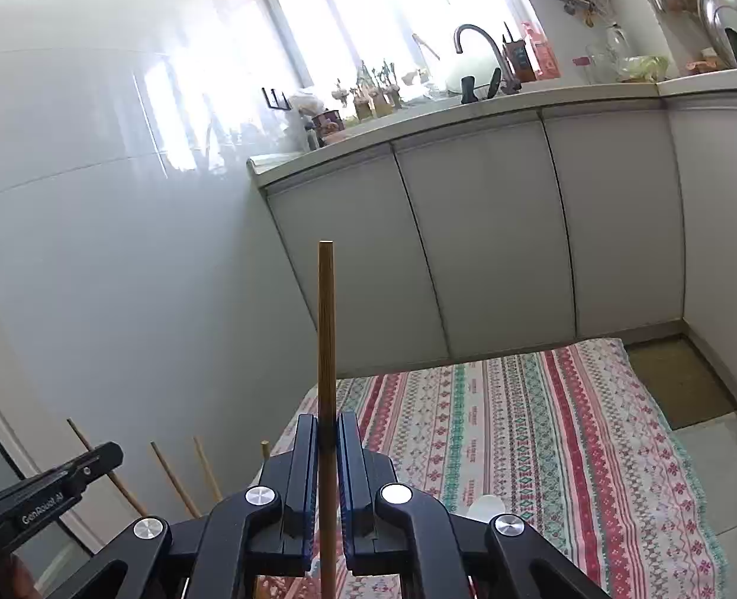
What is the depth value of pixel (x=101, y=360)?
0.475 m
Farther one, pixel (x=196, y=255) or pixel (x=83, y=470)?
pixel (x=196, y=255)
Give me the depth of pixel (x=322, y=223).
1.038 m
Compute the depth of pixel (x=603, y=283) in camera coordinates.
0.895 m
